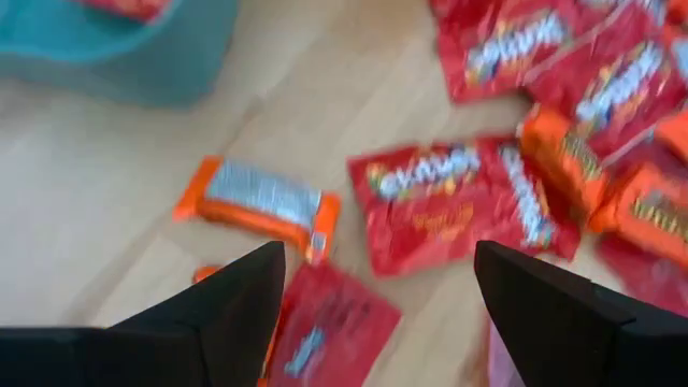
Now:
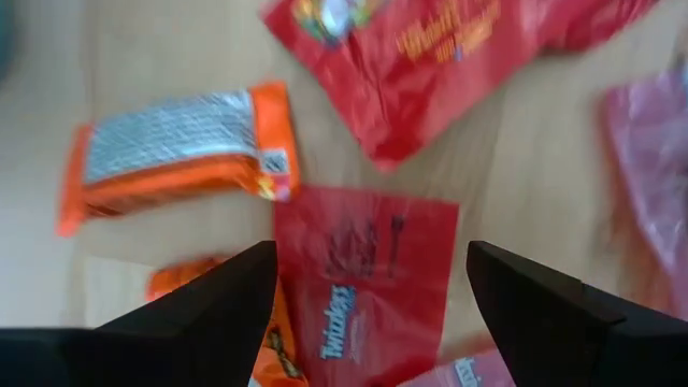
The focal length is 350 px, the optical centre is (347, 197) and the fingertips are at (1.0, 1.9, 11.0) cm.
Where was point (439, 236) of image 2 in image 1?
[385, 326]
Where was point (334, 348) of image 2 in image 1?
[295, 366]
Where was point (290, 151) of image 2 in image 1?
[328, 238]
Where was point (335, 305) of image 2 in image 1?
[310, 338]
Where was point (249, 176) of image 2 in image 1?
[304, 242]
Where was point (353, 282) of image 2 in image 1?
[327, 328]
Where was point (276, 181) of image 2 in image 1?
[315, 252]
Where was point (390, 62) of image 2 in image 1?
[405, 224]
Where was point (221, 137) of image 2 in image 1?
[299, 212]
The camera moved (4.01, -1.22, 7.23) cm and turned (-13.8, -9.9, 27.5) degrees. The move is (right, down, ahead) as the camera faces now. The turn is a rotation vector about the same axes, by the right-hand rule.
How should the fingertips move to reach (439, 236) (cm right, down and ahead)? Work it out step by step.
Same point in image 1: (385, 326)
Lens distortion: small
Without the rotation = (385, 326) rotated by (13.8, 9.9, -27.5) degrees = (479, 197)
Disparity in x = 479 - 439 = 40 px
Pixels from centre = 479 - 347 = 132 px
Depth = (focal length * move right - pixels from centre * move ahead) / disparity = (350 * 4.01 - 132 * 7.23) / 40 = (1403.5 - 954.36) / 40 = 449.14 / 40 = 11.2 cm
Right of the camera = (x - centre x) * depth / focal length = (439 - 347) * 11.2 / 350 = 2.9 cm
Down from the camera = (y - centre y) * depth / focal length = (236 - 197) * 11.2 / 350 = 1.2 cm
Offset = (right, down, depth) - fingertips = (2.9, 1.2, 11.2) - (1.0, 1.9, 11.0) = (1.9, -0.7, 0.2) cm
Would closing now pinch that exact spot? yes
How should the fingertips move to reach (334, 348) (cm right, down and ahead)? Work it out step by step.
Same point in image 1: (295, 366)
Lens distortion: small
Without the rotation = (295, 366) rotated by (13.8, 9.9, -27.5) degrees = (414, 265)
Disparity in y = 265 - 348 = -83 px
Pixels from centre = 265 - 197 = 68 px
Depth = (focal length * move down - pixels from centre * move ahead) / disparity = (350 * (-1.22) - 68 * 7.23) / (-83) = (-427 - 491.64) / (-83) = -918.64 / (-83) = 11.1 cm
Right of the camera = (x - centre x) * depth / focal length = (334 - 347) * 11.1 / 350 = -0.4 cm
Down from the camera = (y - centre y) * depth / focal length = (348 - 197) * 11.1 / 350 = 4.8 cm
Offset = (right, down, depth) - fingertips = (-0.4, 4.8, 11.1) - (1.0, 1.9, 11.0) = (-1.4, 2.9, 0.1) cm
Would closing now pinch that exact spot? no
